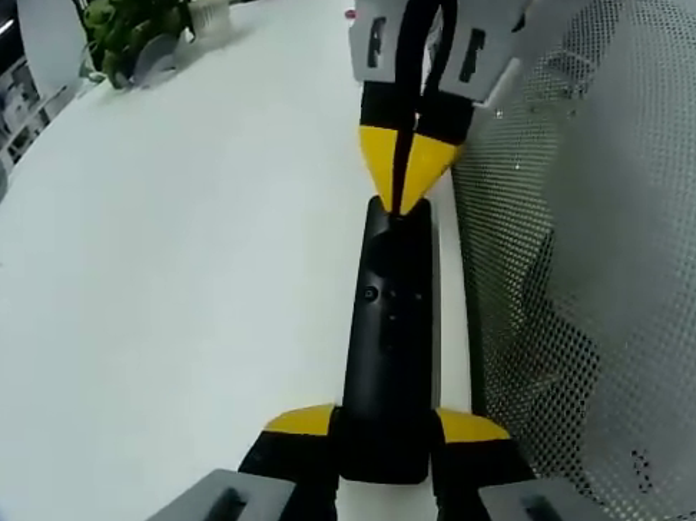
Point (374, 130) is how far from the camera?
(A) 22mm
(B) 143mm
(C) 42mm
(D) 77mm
(B) 143mm
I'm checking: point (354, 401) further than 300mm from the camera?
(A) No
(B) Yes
(A) No
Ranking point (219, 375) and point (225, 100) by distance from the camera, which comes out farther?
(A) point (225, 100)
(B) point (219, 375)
(A) point (225, 100)
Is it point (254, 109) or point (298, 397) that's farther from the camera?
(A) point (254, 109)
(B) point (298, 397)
(A) point (254, 109)
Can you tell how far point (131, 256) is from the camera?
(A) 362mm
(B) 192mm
(B) 192mm
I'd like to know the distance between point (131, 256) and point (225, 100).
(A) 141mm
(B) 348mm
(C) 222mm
(C) 222mm
